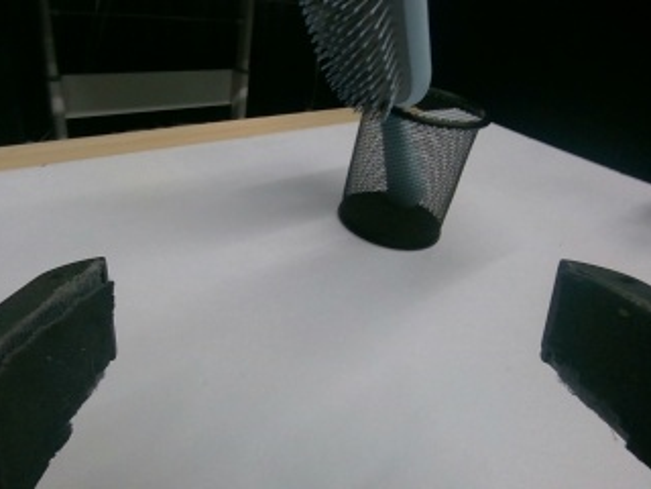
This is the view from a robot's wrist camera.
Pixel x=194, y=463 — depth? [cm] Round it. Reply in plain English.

Pixel x=194, y=463 is at a depth of 17 cm.

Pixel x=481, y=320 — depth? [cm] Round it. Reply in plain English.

Pixel x=481, y=320 is at a depth of 29 cm.

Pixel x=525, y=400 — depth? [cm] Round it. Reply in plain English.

Pixel x=525, y=400 is at a depth of 24 cm.

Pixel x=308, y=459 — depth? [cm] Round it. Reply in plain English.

Pixel x=308, y=459 is at a depth of 19 cm.

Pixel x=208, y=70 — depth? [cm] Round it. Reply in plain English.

Pixel x=208, y=70 is at a depth of 174 cm.

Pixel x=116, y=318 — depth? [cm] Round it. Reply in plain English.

Pixel x=116, y=318 is at a depth of 23 cm.

